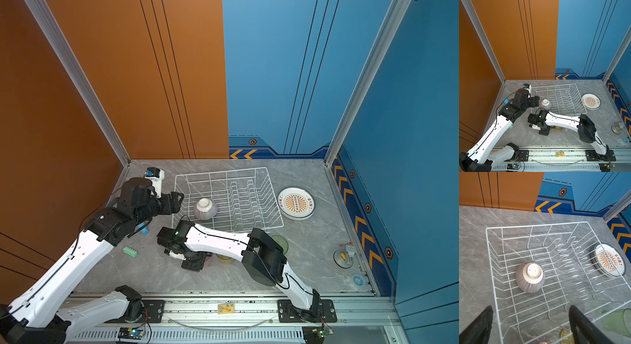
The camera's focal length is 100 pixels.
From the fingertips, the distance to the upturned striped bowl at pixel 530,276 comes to 8.3 inches.
